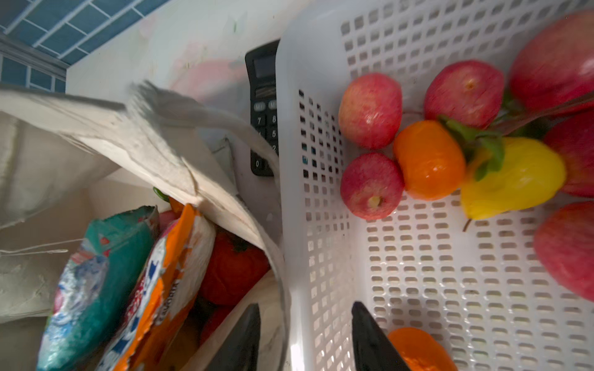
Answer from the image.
what's the x/y/z offset of the black calculator from the fingertips in cm? camera axes: x forward, y left, z up -> (16.1, 4.9, 20.5)
